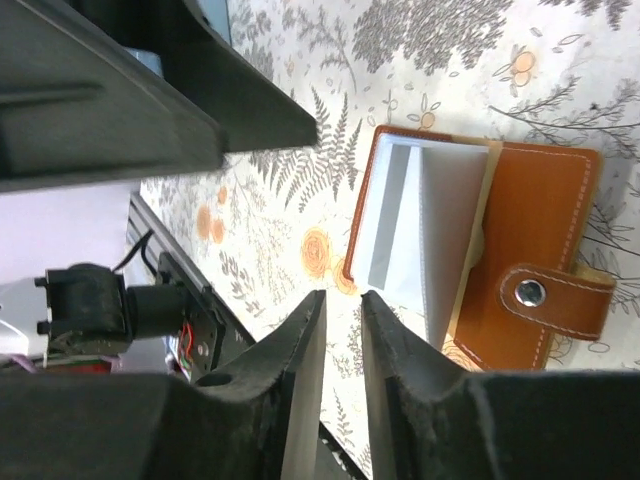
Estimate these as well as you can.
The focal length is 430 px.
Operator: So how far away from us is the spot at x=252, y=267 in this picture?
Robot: That's 414 millimeters.
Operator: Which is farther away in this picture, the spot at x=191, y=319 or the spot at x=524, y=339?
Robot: The spot at x=191, y=319, I'd say.
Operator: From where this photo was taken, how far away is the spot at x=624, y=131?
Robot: Approximately 171 millimeters.
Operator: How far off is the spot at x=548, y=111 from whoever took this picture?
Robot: Around 196 millimeters.
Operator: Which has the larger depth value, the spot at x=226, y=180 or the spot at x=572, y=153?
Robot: the spot at x=226, y=180
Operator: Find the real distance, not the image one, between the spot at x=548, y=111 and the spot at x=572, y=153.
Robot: Best guess: 44 millimeters.
